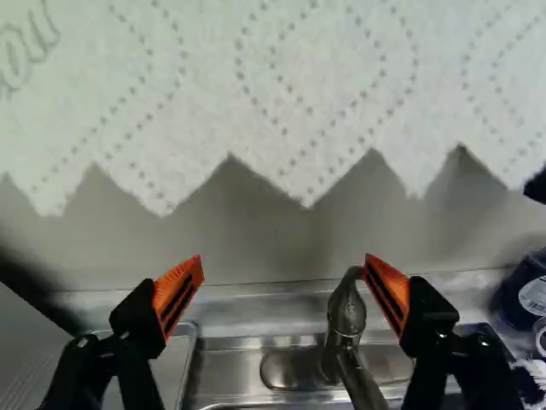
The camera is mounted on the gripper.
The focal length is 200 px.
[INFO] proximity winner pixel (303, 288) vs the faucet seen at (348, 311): the faucet seen at (348, 311)
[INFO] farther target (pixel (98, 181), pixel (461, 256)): pixel (461, 256)
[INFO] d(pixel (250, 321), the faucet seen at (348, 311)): 243 mm
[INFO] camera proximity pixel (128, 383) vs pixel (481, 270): pixel (128, 383)
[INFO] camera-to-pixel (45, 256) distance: 339 mm
